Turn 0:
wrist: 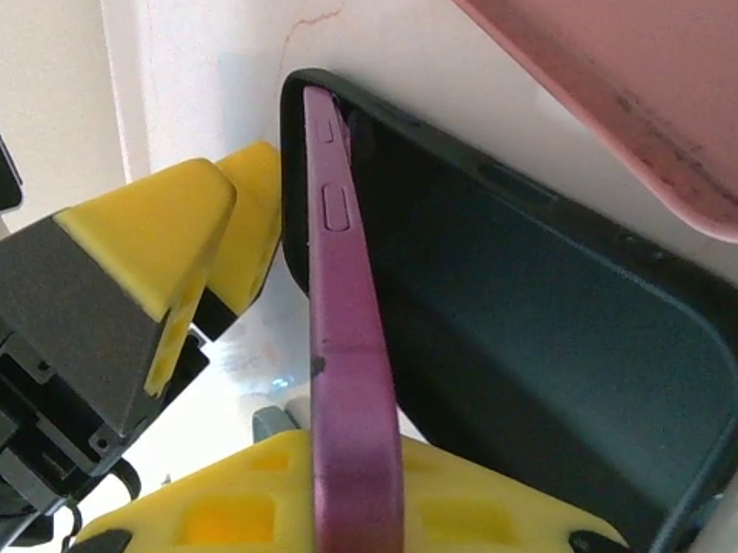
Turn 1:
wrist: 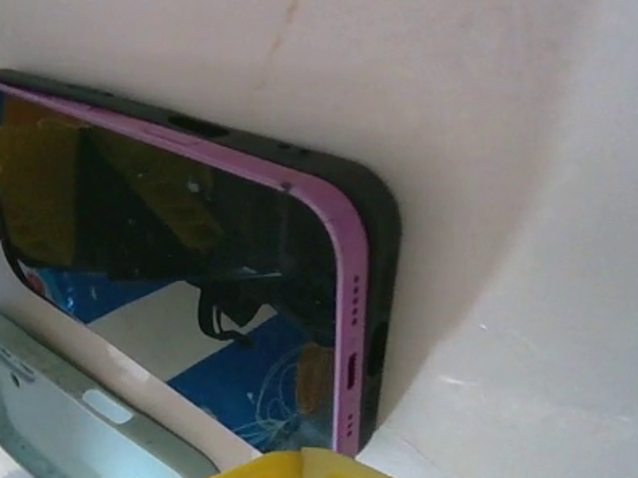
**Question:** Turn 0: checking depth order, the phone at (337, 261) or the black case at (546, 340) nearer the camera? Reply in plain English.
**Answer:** It's the phone.

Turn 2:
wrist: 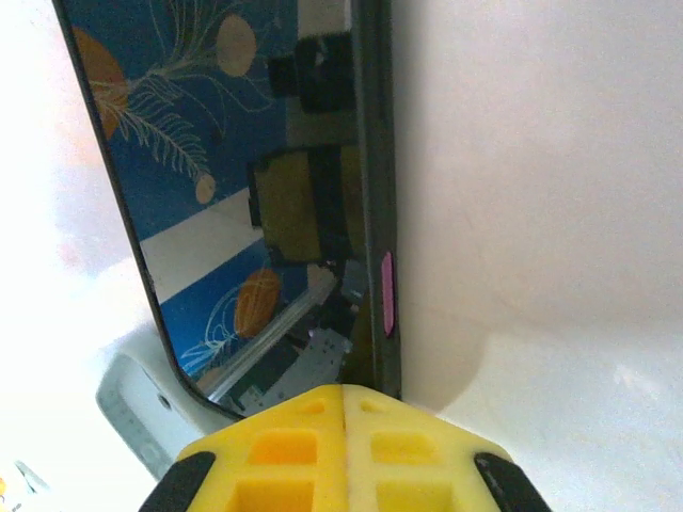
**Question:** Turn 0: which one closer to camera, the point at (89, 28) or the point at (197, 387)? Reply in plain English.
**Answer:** The point at (197, 387), I think.

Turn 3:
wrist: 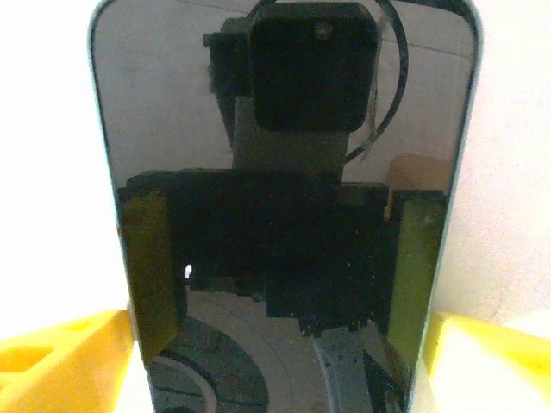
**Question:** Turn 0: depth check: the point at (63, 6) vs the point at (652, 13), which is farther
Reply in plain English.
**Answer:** The point at (63, 6) is the more distant one.

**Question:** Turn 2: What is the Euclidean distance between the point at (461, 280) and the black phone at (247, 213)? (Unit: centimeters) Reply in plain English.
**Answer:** 4.8 cm

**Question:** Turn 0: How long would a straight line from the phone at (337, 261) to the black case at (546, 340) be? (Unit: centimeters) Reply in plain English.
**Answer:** ~5.2 cm

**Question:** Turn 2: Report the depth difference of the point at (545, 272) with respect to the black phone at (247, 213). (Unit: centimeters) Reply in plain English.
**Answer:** About -2.5 cm.

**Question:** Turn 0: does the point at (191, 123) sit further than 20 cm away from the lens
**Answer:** yes

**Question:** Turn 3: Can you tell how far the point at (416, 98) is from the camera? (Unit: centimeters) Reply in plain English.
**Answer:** The camera is 7.4 cm from the point at (416, 98).

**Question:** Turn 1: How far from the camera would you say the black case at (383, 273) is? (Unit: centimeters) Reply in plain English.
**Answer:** It's 12.4 cm away.

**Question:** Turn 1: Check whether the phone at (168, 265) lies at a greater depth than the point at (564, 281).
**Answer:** yes

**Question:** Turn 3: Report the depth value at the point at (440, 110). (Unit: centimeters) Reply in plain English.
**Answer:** Its depth is about 7.5 cm.

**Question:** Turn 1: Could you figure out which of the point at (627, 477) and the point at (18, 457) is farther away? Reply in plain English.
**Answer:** The point at (18, 457) is the more distant one.

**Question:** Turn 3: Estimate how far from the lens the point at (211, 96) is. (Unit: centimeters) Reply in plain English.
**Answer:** 7.4 cm from the camera.

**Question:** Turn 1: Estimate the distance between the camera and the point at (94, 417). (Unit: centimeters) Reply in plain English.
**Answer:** Approximately 21.0 cm.

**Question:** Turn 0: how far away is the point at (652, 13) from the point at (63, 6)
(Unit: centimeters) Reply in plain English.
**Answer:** Straight line: 63.8 cm.

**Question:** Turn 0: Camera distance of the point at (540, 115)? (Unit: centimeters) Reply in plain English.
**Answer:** 11.5 cm.

